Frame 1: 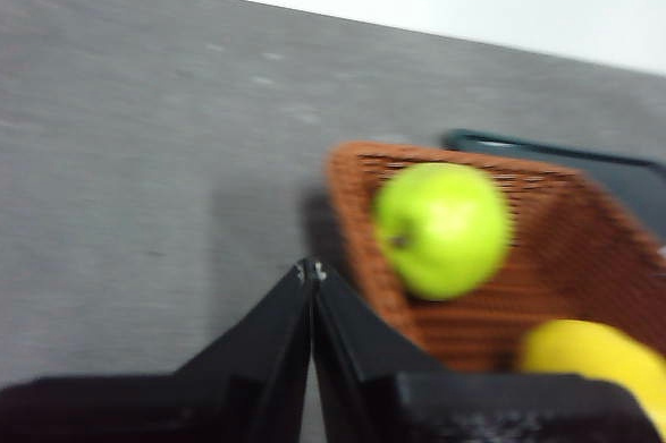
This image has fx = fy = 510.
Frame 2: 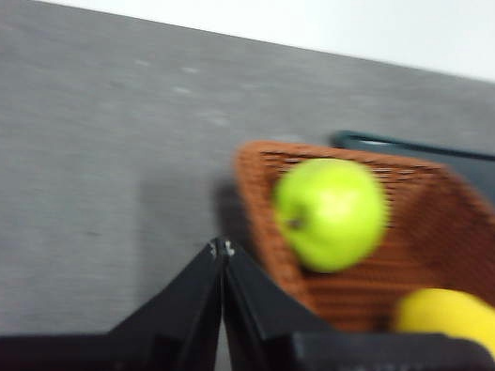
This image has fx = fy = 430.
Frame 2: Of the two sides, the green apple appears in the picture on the right.
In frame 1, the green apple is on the right.
